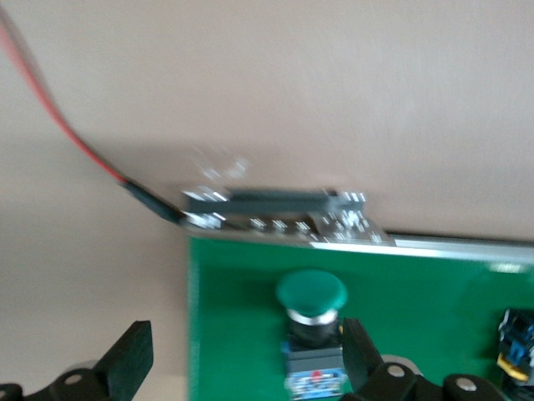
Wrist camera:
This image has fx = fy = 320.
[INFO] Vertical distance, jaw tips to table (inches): 5
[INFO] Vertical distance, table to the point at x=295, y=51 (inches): 0
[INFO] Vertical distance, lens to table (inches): 10
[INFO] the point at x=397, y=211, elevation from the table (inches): 0
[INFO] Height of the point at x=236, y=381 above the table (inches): 3
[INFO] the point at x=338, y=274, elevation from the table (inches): 3
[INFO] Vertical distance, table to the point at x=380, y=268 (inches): 3
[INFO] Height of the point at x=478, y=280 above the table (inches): 3
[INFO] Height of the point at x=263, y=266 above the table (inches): 3
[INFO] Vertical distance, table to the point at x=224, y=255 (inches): 3
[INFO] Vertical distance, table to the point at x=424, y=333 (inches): 3
